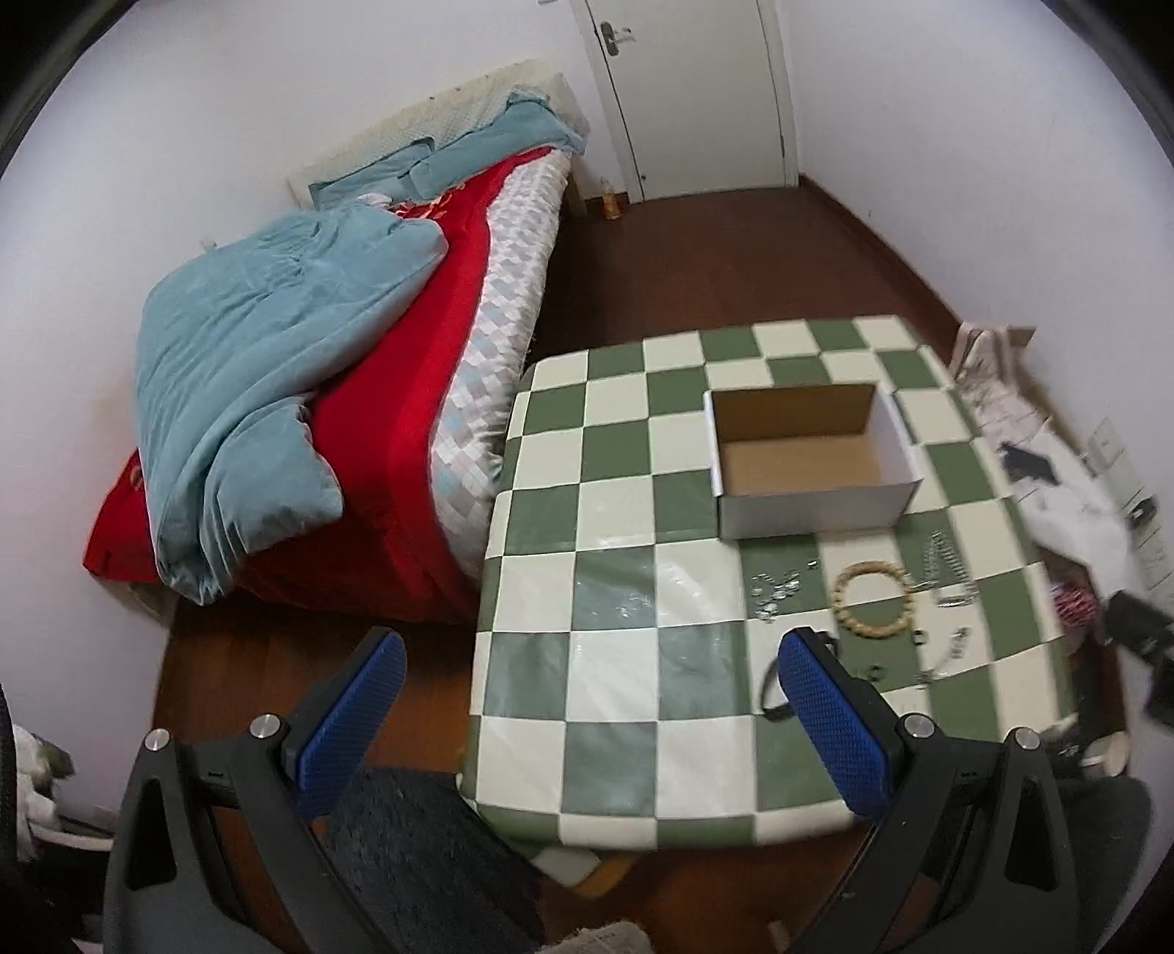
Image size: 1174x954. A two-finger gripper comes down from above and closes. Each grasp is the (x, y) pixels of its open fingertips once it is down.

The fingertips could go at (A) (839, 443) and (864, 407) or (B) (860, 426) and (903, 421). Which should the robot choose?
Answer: B

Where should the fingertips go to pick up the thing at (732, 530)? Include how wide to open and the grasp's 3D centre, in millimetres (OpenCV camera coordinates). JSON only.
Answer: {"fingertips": [[814, 484], [859, 535]], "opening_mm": 62, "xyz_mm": [207, 10, 340]}

